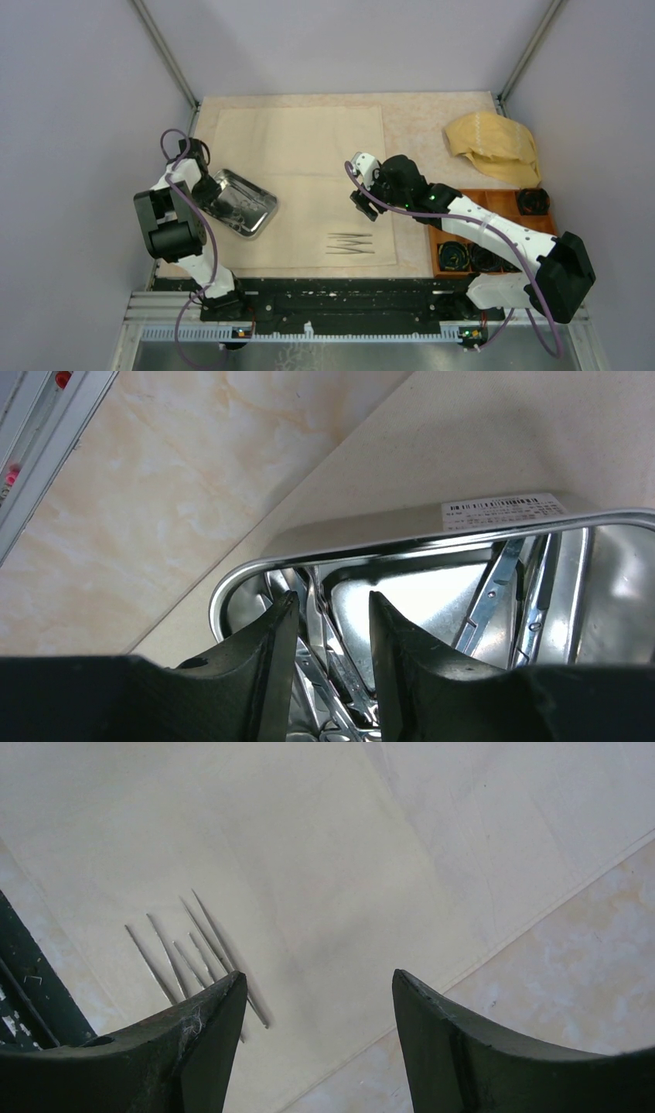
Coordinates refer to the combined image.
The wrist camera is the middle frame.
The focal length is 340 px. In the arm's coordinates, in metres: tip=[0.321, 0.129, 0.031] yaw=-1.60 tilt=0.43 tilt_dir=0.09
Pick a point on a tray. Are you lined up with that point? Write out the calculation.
Tray: pixel (362, 529)
Going straight down, the gripper lands at: (334, 585)
Error right in the picture ≈ 0.012 m
Error up in the picture ≈ 0.032 m
Picture right, in the arm's axes = (cos(yaw), sin(yaw)) = (cos(-1.60), sin(-1.60)) = (-0.029, -1.000)
Picture up, in the arm's axes = (-sin(yaw), cos(yaw)) = (1.000, -0.029)
Move = error right · picture right + error up · picture up = 0.012 · (-0.029, -1.000) + 0.032 · (1.000, -0.029) = (0.032, -0.013) m
Goal = tip + move = (0.321, 0.129) + (0.032, -0.013) = (0.353, 0.116) m
Length of the move = √(0.032² + (-0.013)²) = 0.035 m
Lined up (within 0.02 m)? 0.035 ≥ 0.02, so no
